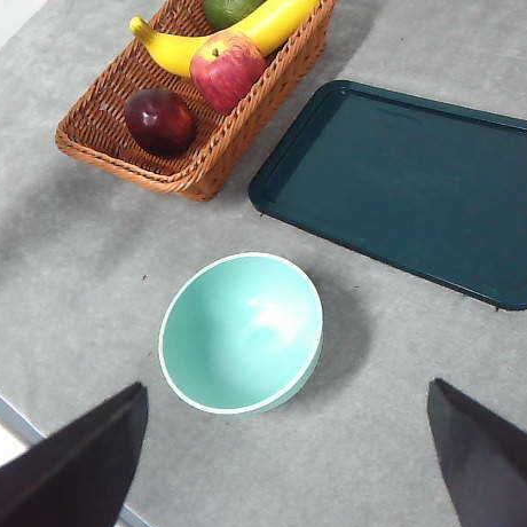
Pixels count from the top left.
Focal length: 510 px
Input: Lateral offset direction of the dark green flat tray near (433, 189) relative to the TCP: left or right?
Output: right
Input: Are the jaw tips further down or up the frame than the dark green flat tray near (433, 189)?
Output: down
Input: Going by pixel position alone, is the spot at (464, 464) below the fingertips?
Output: yes
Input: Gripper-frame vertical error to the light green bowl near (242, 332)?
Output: down: 123 millimeters
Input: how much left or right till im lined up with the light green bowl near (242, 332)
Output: left: 37 millimeters
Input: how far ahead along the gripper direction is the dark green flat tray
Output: 319 millimeters
